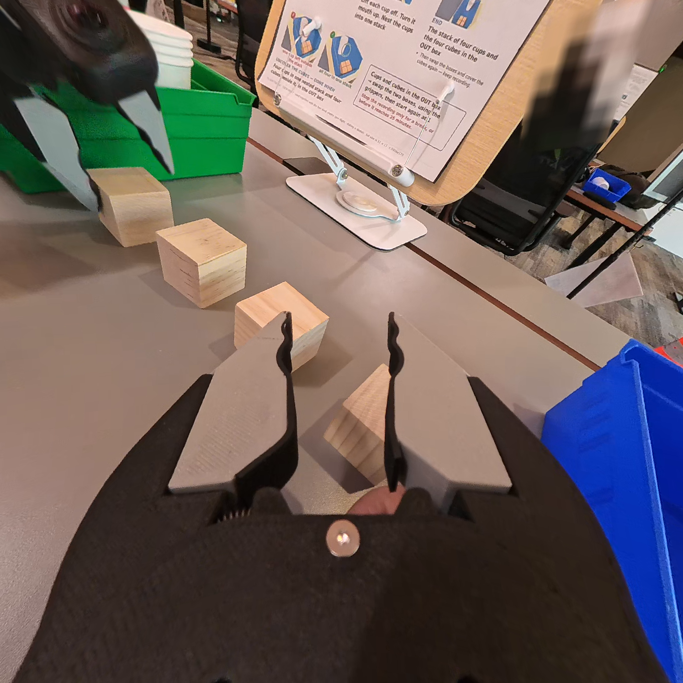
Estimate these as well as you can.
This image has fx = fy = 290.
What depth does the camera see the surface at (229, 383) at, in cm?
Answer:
About 8.9 centimetres.
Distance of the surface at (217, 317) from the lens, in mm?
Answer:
259 millimetres.
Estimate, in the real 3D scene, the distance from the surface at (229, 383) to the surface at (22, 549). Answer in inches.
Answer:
~6.0 inches
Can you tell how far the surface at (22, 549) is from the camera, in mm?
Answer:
It's about 136 millimetres away.
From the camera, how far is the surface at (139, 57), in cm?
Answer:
Estimated at 14.6 centimetres.
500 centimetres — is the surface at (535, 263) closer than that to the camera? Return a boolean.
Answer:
True
